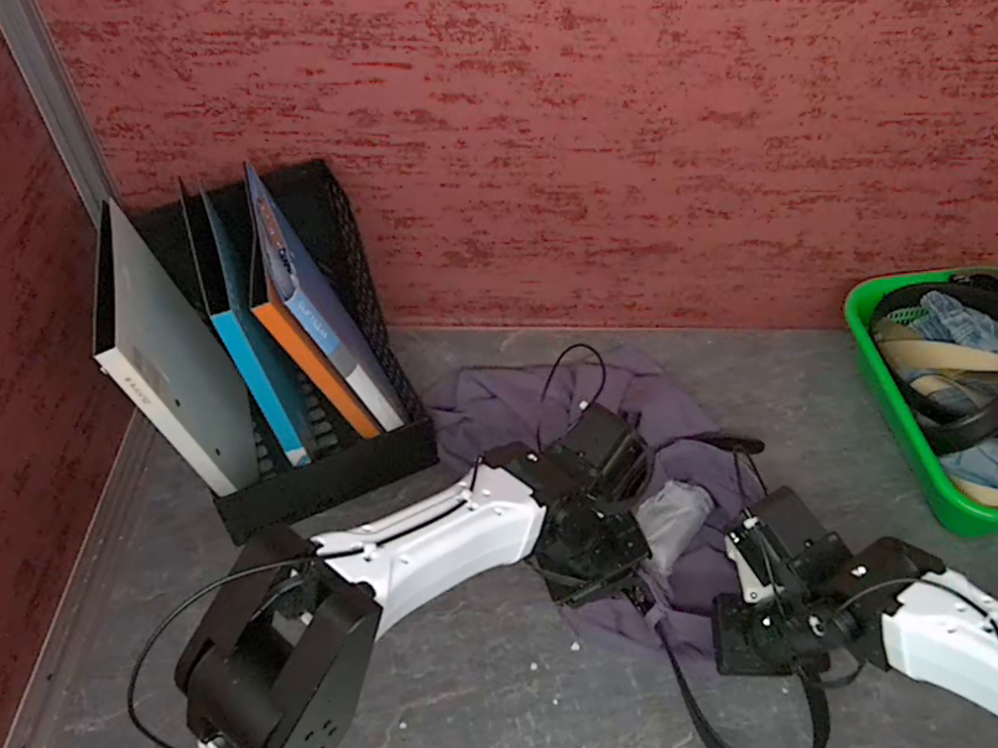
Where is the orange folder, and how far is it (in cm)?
(299, 354), 89.6 cm
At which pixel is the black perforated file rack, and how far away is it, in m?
(276, 261), 0.880 m
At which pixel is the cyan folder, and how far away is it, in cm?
(258, 353), 86.4 cm
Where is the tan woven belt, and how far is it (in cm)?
(892, 337), 114.7 cm
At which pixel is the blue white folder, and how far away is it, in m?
(295, 271), 0.851 m
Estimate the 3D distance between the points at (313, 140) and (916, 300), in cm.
76.4
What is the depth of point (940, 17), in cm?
92.5
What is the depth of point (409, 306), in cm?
122.6
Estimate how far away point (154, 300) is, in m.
0.955
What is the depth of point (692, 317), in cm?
125.4
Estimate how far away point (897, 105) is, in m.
1.001
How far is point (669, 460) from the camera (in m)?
0.976
